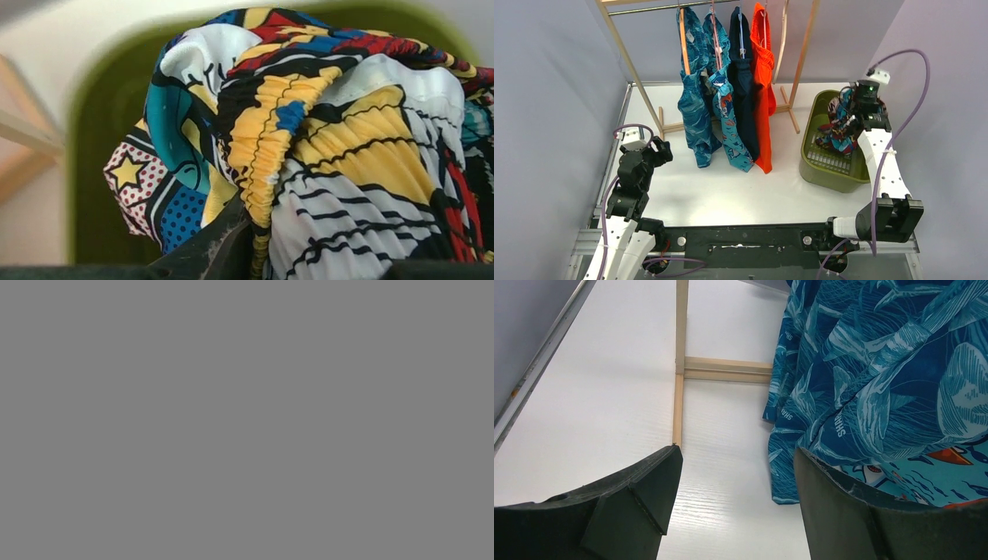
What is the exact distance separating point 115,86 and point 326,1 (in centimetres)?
16.4

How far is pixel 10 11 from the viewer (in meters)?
0.502

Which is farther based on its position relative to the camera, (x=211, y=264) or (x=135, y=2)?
(x=135, y=2)

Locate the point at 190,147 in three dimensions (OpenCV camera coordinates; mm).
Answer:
(-20, 3, 150)

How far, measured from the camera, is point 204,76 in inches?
5.18

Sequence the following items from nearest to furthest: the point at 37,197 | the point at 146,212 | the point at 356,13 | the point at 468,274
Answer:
the point at 468,274 → the point at 146,212 → the point at 356,13 → the point at 37,197

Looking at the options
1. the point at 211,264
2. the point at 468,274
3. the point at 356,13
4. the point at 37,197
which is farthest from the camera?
the point at 37,197

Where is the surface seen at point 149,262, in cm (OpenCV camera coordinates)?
(-8.1, 10.2, 34.0)

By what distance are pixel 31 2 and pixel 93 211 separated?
342mm

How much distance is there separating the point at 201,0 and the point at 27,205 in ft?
0.965

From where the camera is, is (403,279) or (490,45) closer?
(403,279)

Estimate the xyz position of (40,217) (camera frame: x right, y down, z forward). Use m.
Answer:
(-0.213, 0.080, 0.431)

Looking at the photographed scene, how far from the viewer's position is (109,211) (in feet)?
0.984

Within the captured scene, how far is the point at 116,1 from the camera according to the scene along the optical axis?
48.9 centimetres

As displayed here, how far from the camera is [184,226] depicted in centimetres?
15.2

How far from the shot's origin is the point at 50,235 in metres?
0.425

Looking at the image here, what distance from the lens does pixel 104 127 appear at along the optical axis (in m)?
0.303

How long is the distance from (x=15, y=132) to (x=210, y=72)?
29.9 cm

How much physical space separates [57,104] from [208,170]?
1.207 feet

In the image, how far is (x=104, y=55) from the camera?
281 mm

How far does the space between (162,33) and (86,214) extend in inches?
5.19

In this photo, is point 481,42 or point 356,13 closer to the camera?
point 356,13

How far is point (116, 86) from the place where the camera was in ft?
1.002
